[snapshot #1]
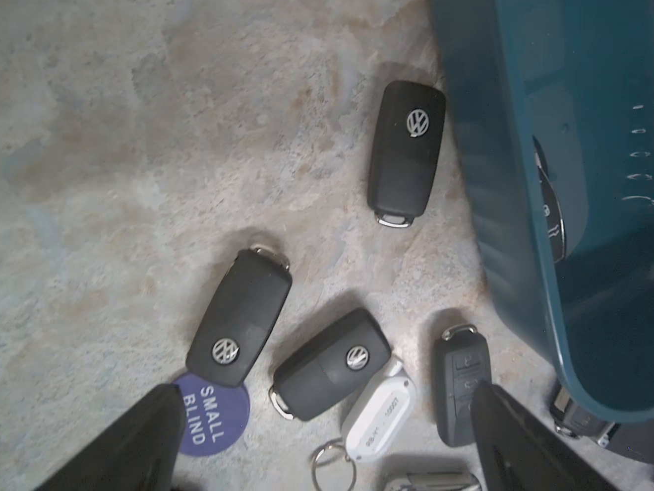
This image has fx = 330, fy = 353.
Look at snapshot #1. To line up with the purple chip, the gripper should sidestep left.
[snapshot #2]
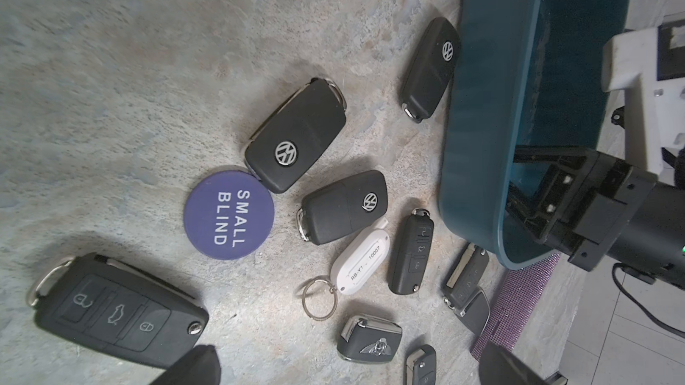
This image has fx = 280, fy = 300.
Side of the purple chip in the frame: left.
